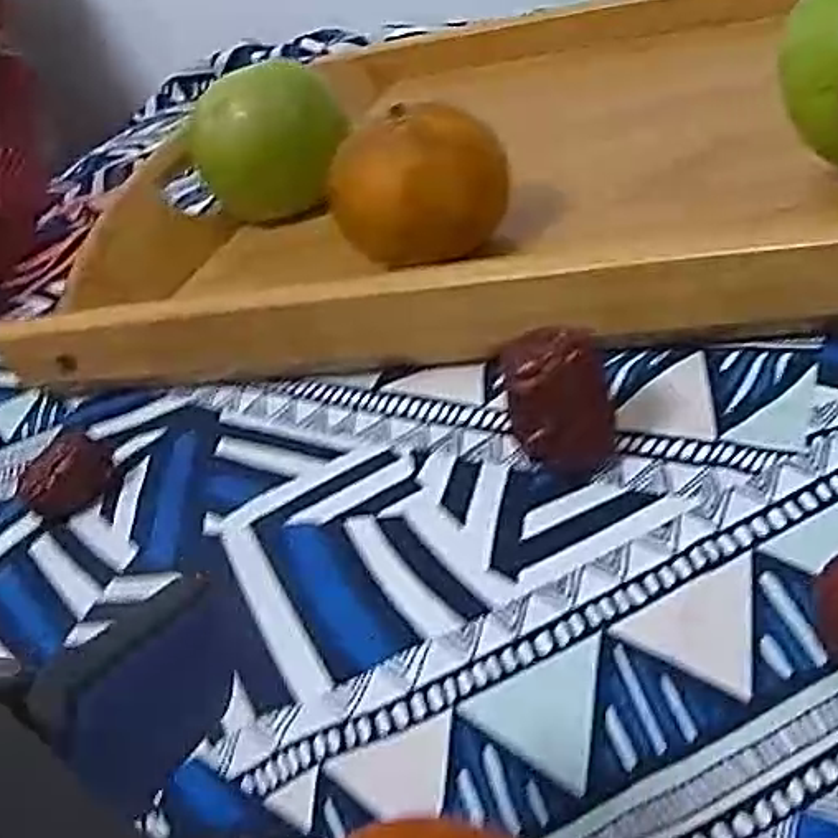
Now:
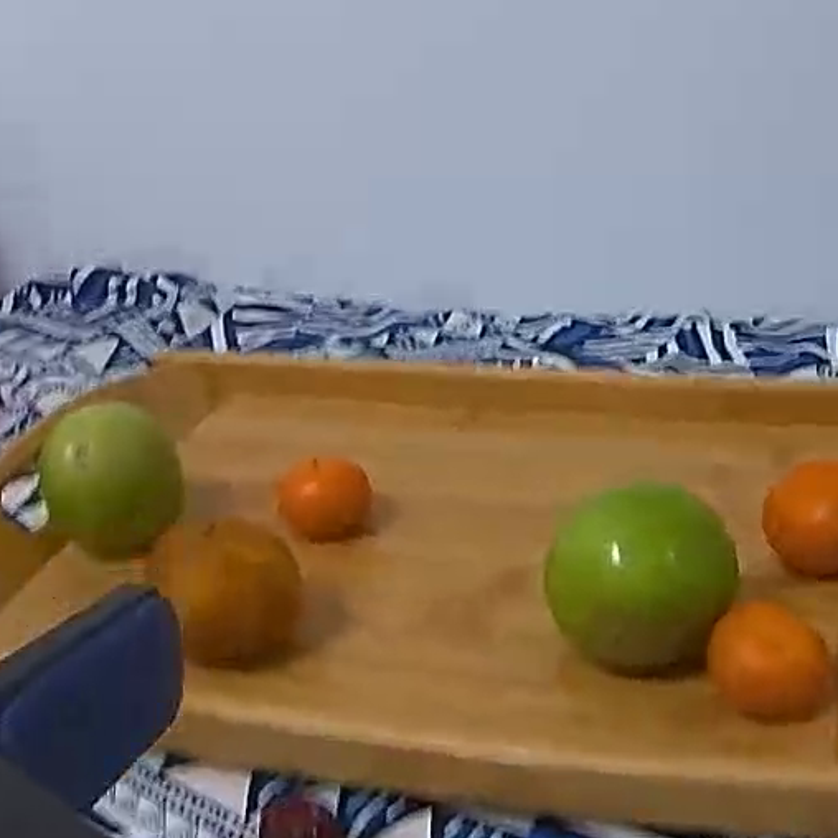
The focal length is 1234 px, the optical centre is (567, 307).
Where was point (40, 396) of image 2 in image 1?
hidden
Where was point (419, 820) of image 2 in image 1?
[690, 363]
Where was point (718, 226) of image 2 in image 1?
out of view
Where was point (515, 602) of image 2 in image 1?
[748, 158]
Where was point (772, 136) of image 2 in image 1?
out of view
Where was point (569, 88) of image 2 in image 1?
out of view
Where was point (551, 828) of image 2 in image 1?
out of view
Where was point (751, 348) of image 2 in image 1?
out of view
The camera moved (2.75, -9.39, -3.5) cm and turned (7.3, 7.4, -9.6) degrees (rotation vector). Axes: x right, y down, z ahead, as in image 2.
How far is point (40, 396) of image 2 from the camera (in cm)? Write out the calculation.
Same point in image 1: hidden, so can't triangulate
Estimated depth ≈ 62.9 cm
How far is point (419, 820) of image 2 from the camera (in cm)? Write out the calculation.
Same point in image 1: (690, 363)
Lens distortion: too large to triangulate
Estimated depth ≈ 32.7 cm
